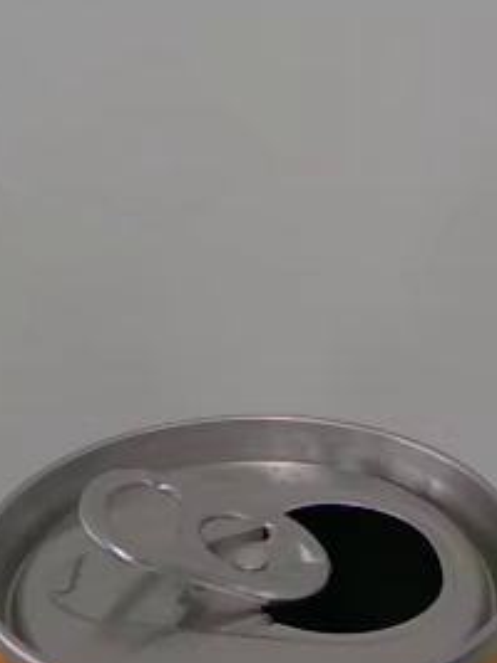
Give me the range from the camera to the spot at <455, 403>.
[A] 276 mm
[B] 427 mm
Answer: [A] 276 mm
How far would I have to move to get from the spot at <319, 65> to the spot at <252, 363> in a straight line?
[A] 88 mm
[B] 136 mm
Answer: [A] 88 mm
Estimate the distance between the camera and the spot at <311, 85>.
[A] 249 mm
[B] 135 mm
Answer: [A] 249 mm
